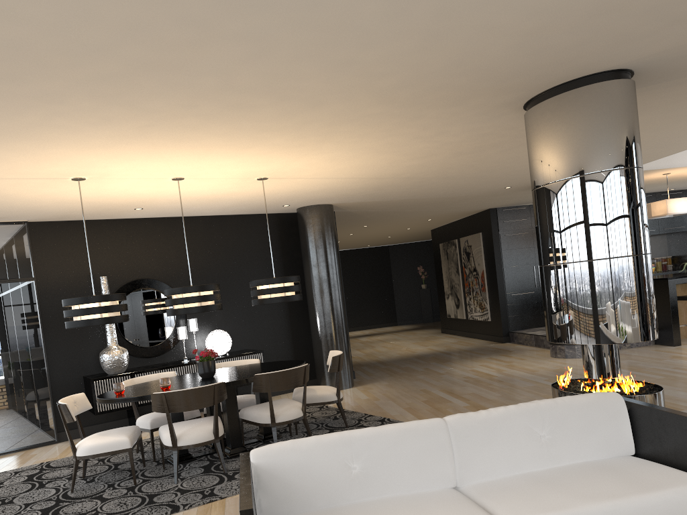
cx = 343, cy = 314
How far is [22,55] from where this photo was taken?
9.01 ft

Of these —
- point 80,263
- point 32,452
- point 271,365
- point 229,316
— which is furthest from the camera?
point 229,316

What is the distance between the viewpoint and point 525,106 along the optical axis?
15.1ft

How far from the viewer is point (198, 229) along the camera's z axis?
833 centimetres

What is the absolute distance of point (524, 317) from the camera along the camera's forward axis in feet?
39.5

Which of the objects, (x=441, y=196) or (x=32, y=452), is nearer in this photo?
(x=32, y=452)

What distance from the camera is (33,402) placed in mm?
7187

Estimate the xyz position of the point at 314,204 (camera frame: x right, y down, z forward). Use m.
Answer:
(-0.41, -1.59, 8.59)

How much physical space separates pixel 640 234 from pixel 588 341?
808mm

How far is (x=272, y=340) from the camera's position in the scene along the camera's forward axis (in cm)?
889

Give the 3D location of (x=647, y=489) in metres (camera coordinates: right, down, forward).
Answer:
(1.27, 0.73, 2.48)

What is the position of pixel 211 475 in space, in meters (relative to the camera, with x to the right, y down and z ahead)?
(-1.14, 1.39, 5.10)

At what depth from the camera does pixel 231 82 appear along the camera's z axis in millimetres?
3391

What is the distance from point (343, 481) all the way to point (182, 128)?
9.01 feet

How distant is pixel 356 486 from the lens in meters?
2.78

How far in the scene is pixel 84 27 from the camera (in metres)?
2.55

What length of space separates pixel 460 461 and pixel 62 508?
11.3 feet

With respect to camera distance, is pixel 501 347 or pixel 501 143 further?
pixel 501 347

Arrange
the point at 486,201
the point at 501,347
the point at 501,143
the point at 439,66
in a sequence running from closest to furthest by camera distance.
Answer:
1. the point at 439,66
2. the point at 501,143
3. the point at 486,201
4. the point at 501,347

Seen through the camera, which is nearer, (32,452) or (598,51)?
(598,51)

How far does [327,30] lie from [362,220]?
28.0 ft

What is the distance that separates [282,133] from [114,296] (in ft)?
6.81

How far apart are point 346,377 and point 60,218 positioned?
437 cm
